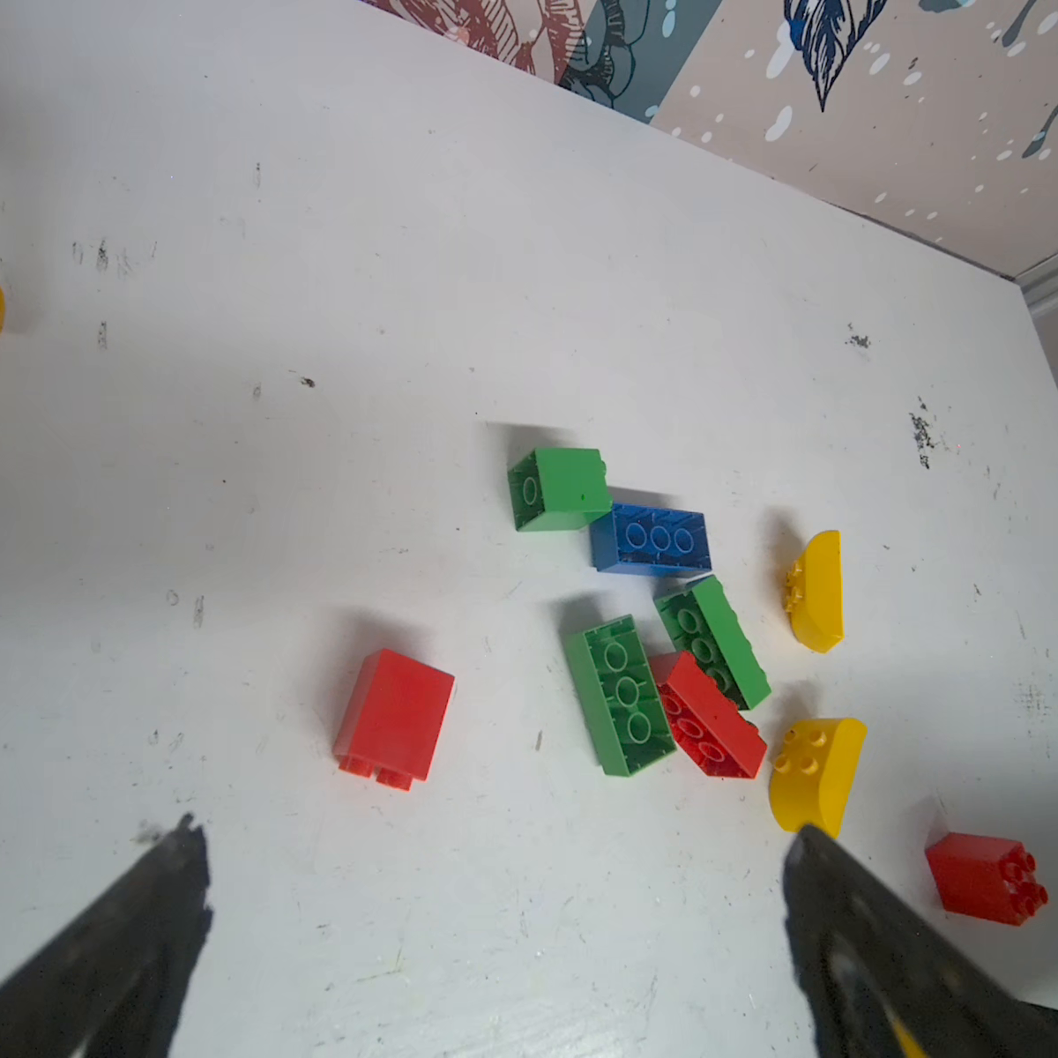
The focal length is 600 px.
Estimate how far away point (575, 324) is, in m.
0.369
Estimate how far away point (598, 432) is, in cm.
35.1
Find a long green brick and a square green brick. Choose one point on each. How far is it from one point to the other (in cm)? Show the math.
Long green brick: at (604, 651), depth ≈ 28.5 cm
Square green brick: at (557, 482), depth ≈ 28.8 cm
Offset in the image plane ≈ 7.9 cm
Depth offset = 28.8 − 28.5 = 0.3 cm
Distance = √(offset in the image plane² + depth offset²) = √(7.9² + 0.3²) = 7.9 cm
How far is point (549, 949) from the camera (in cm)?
25.4
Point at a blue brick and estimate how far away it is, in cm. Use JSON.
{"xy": [651, 541], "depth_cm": 31.6}
